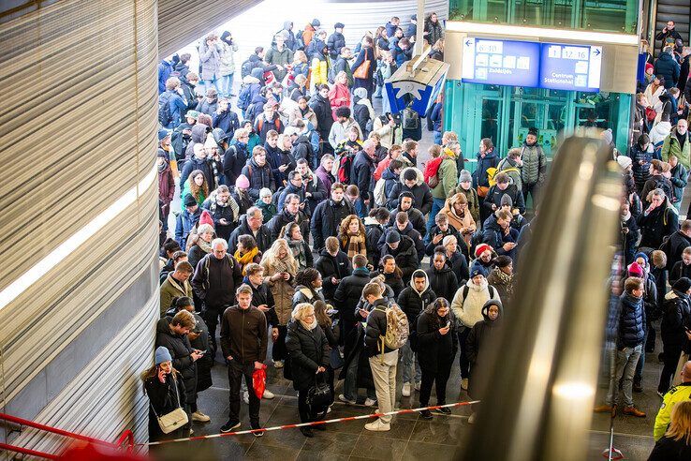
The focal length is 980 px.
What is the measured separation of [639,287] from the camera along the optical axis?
1083 cm

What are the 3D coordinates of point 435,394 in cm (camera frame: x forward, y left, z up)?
(1198, -111, -200)

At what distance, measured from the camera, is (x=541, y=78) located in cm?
1977

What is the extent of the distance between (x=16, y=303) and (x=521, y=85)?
14.5m

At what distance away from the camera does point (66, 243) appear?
25.4 feet

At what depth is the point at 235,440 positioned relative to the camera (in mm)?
10758

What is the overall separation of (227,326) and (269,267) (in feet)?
6.02

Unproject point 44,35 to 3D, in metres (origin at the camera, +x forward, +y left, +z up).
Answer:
(7.13, 2.19, 1.42)

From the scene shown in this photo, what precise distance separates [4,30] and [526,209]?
13300 mm

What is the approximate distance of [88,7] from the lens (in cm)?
796

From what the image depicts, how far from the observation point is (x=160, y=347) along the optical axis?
32.8ft

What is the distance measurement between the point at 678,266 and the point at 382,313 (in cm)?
461

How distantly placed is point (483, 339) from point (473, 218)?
5.05 metres

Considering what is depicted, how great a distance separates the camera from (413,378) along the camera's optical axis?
12.0 metres

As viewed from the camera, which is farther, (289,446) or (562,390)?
(289,446)

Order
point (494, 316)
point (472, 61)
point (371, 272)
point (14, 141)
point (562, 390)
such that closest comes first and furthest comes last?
1. point (562, 390)
2. point (14, 141)
3. point (494, 316)
4. point (371, 272)
5. point (472, 61)

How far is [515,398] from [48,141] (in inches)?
244

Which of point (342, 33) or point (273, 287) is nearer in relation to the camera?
point (273, 287)

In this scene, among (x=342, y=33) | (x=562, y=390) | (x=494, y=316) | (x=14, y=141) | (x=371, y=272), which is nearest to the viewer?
(x=562, y=390)

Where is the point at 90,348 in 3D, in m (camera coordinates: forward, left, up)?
(8.38, 2.18, -1.01)

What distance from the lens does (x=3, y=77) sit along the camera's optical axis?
6.50 metres

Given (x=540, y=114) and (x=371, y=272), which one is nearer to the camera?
(x=371, y=272)

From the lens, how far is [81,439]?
7668mm
